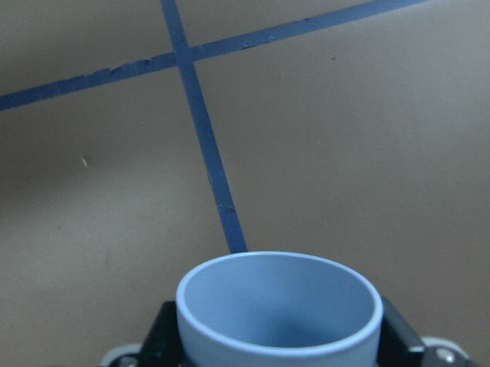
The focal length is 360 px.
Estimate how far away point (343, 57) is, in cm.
23.2
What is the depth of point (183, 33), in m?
0.23
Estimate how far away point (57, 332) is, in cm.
20.4
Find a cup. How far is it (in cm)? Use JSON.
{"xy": [262, 309], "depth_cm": 15.7}
